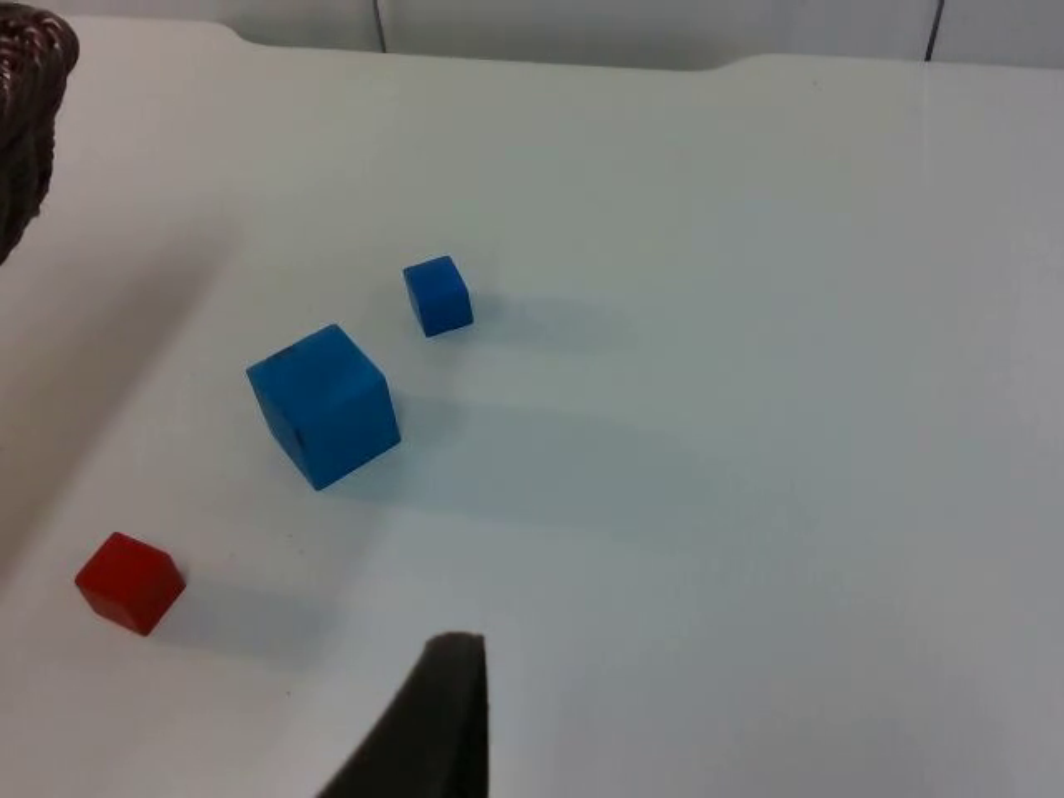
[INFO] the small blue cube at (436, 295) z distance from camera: 21in.
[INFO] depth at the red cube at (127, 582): 17in.
